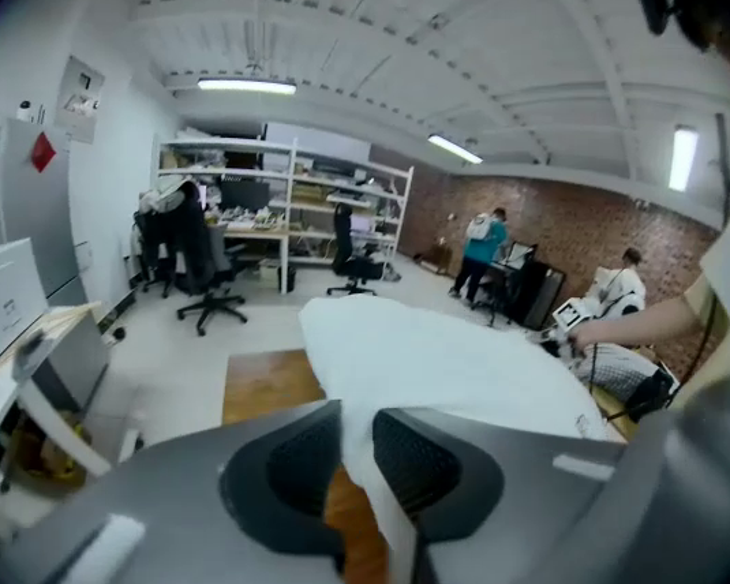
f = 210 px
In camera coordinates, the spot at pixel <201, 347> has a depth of 41.4 inches.
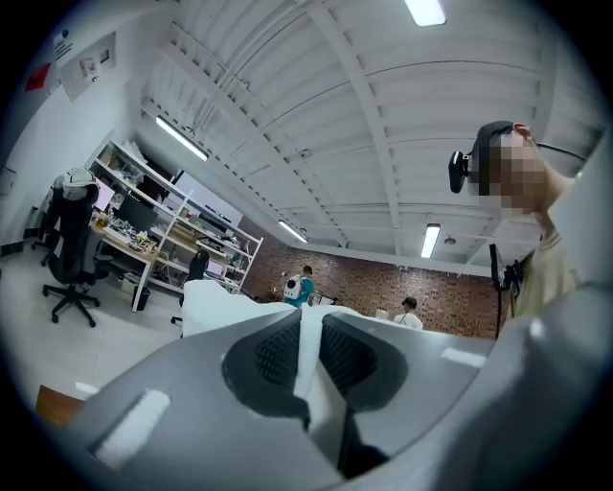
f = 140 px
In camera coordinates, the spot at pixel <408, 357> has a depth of 2.2 inches.
